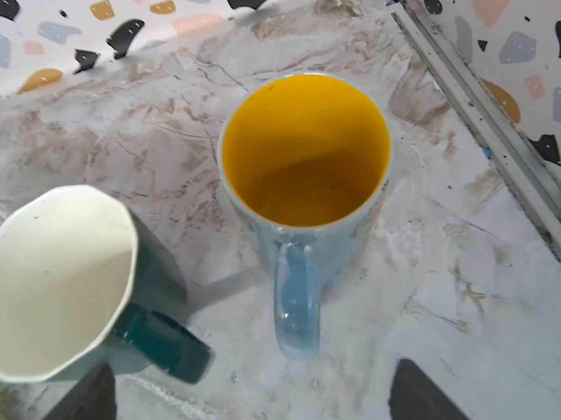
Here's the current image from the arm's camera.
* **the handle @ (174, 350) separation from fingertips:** 0.070 meters
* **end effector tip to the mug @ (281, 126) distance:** 0.147 meters
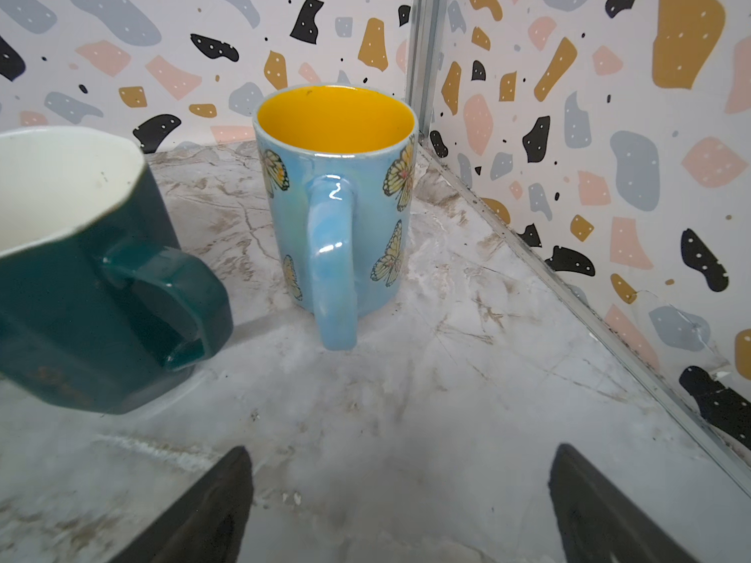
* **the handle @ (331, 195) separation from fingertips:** 0.101 meters
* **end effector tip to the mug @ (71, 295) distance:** 0.122 meters
